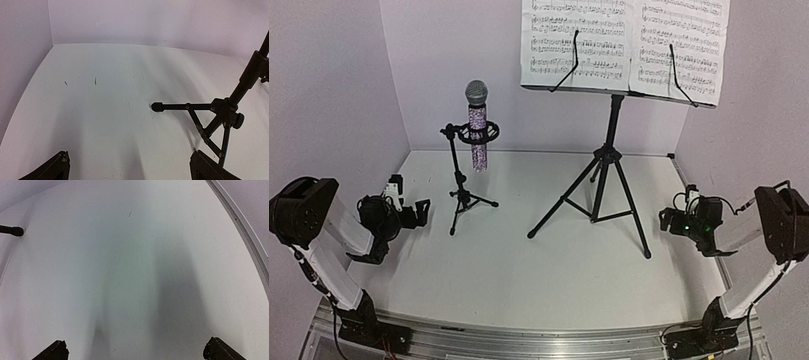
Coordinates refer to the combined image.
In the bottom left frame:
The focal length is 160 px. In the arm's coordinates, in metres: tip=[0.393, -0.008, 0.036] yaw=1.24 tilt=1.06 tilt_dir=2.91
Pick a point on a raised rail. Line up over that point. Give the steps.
Raised rail: pixel (255, 249)
Where the gripper would land: (144, 355)
Offset right in the picture ≈ 0.145 m
Offset up in the picture ≈ 0.103 m
Picture right, in the arm's axes = (cos(yaw), sin(yaw)) = (cos(1.24), sin(1.24)) = (0.325, 0.946)
Picture up, in the arm's axes = (-sin(yaw), cos(yaw)) = (-0.946, 0.325)
Move = offset right · picture right + offset up · picture up = 0.145 · (0.325, 0.946) + 0.103 · (-0.946, 0.325) = (-0.050, 0.171) m
Goal = tip + move = (0.393, -0.008) + (-0.050, 0.171) = (0.343, 0.163) m
Length of the move = √((-0.050)² + 0.171²) = 0.178 m
Lined up to begin with (within 0.02 m)? 0.178 ≥ 0.02, so no
